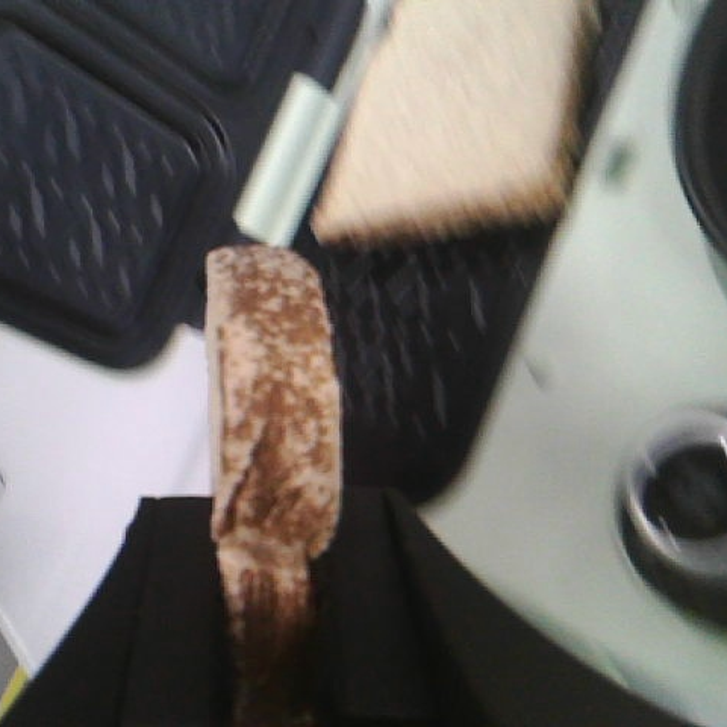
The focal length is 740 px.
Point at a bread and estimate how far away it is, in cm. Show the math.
Position in the image: (276, 415)
Opposite edges: (215, 487), (339, 483)
Span in pixels = √((339 − 215)² + (487 − 483)²) = 124 px
Physical span ≈ 1.7 cm
Distance = focal length × physical span / span in pixels = 740 × 1.7 / 124 = 10.1 cm
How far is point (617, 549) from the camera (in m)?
0.199
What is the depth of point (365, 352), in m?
0.297
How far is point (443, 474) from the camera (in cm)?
24.4
